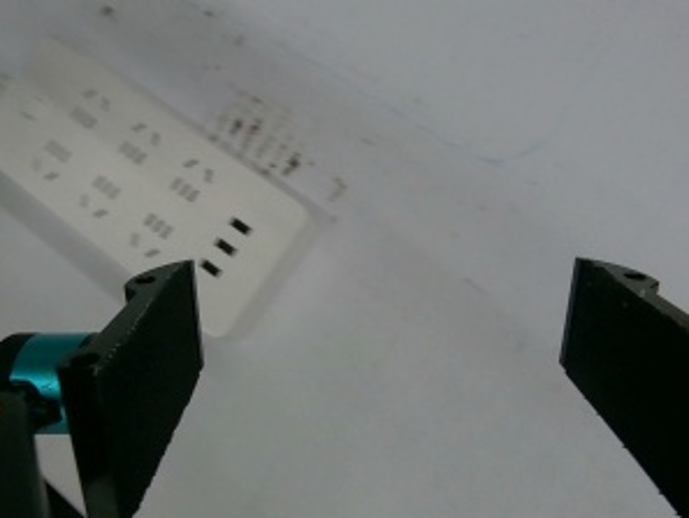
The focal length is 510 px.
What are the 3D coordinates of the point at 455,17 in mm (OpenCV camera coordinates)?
(69, -150, 314)

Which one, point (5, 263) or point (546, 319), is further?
point (5, 263)

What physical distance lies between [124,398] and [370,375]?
219 mm

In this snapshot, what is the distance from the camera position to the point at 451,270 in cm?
28.6

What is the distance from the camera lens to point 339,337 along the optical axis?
0.287 m

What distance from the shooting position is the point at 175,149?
28.9 centimetres

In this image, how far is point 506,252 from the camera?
28.4cm

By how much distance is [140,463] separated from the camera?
0.244 feet

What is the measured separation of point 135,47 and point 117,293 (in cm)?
16.8

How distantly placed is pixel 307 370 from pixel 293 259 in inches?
2.50

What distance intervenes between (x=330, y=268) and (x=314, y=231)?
0.077ft

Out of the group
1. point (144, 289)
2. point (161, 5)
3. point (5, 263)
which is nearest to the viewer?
point (144, 289)

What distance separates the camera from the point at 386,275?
0.290m

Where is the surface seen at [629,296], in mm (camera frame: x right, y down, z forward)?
(49, 6, 88)

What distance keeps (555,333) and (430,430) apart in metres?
0.085

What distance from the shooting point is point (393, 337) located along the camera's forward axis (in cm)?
28.3

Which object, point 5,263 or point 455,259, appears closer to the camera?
point 455,259

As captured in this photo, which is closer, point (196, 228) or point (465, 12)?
point (196, 228)

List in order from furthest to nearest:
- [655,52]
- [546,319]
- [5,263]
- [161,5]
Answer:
[161,5]
[5,263]
[655,52]
[546,319]

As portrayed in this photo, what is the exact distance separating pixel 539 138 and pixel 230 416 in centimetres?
23.9

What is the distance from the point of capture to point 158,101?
328 mm

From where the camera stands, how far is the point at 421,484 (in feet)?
0.878

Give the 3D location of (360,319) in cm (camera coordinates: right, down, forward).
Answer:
(0.9, 3.4, 28.7)
